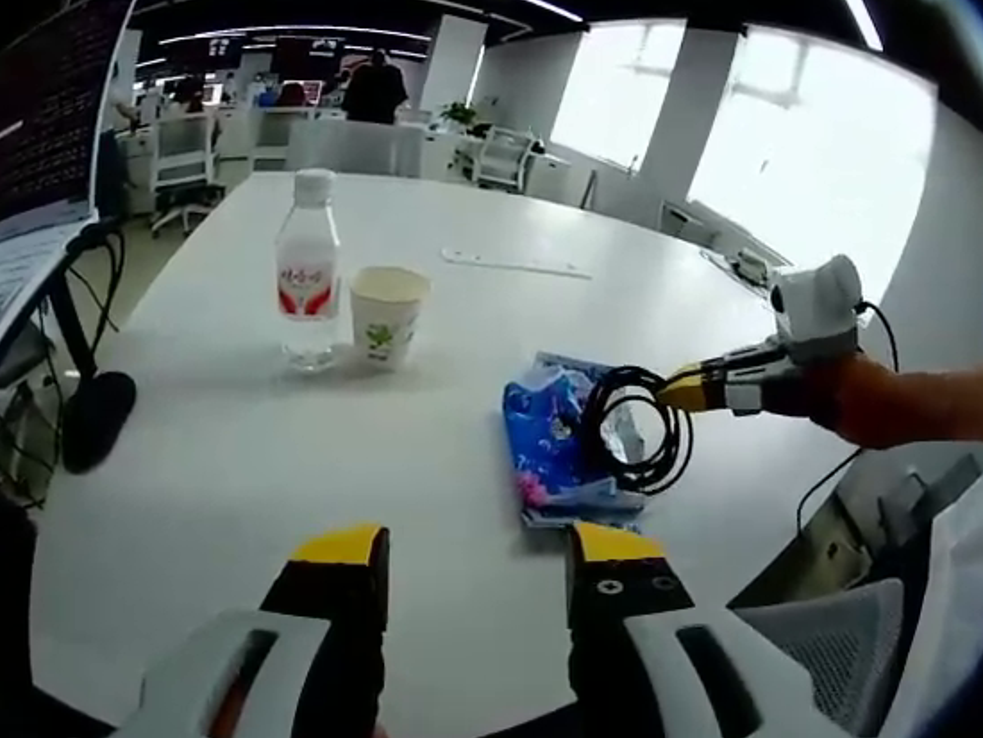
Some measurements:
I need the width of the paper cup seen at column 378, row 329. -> 5.7 centimeters
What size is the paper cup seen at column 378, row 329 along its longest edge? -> 9.2 centimeters
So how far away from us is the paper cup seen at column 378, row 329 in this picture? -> 31.3 centimeters
